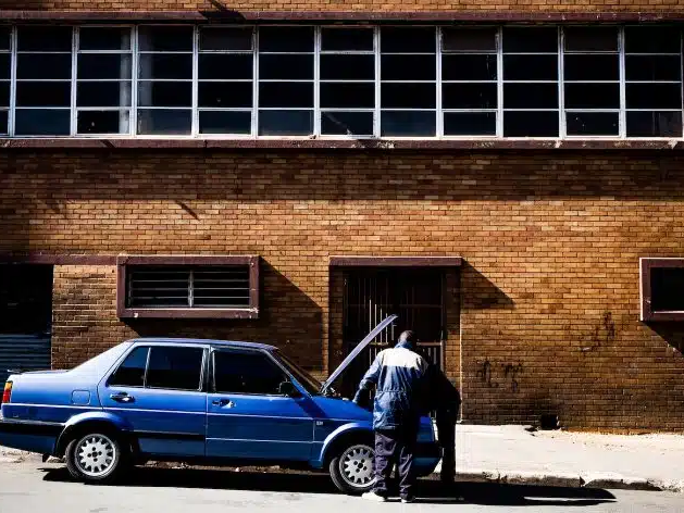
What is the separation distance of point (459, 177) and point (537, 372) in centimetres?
289

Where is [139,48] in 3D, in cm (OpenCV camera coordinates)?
(-288, -296, 1367)

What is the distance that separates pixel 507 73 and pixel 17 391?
8108 mm

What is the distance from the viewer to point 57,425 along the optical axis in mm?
8986

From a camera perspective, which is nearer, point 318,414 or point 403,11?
point 318,414

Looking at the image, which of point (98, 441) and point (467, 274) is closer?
point (98, 441)

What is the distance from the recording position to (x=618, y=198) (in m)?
13.4

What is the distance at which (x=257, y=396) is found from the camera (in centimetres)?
909

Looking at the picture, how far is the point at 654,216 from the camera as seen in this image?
1340 centimetres

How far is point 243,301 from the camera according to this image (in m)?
13.4

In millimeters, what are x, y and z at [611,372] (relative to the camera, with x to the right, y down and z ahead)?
(3702, 1590, 13258)

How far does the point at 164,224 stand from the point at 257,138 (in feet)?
5.76

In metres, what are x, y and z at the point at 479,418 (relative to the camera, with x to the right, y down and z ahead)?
(1.87, 2.22, 13.20)

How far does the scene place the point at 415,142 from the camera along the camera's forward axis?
1336 cm

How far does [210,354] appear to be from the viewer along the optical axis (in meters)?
9.29

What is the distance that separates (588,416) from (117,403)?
6955 mm

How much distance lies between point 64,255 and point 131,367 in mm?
4585

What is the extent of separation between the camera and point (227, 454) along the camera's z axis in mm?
8991

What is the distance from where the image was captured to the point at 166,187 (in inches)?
527

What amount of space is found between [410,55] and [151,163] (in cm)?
396

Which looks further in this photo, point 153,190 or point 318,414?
point 153,190
